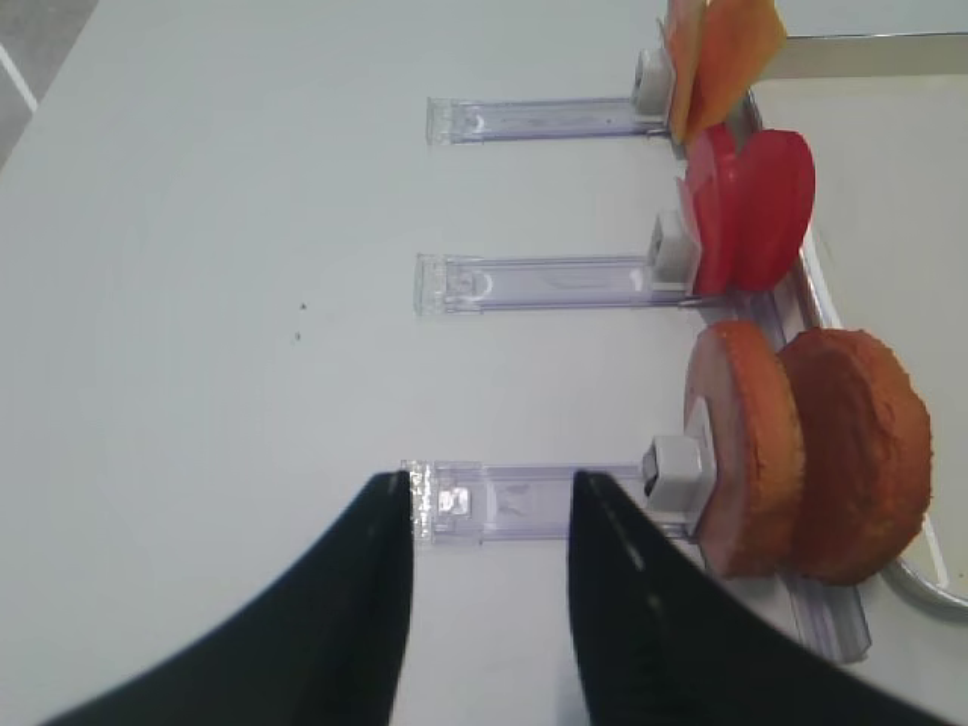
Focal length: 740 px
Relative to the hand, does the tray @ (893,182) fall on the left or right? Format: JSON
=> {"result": "right"}
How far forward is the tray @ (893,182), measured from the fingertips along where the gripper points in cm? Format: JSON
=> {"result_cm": 32.8}
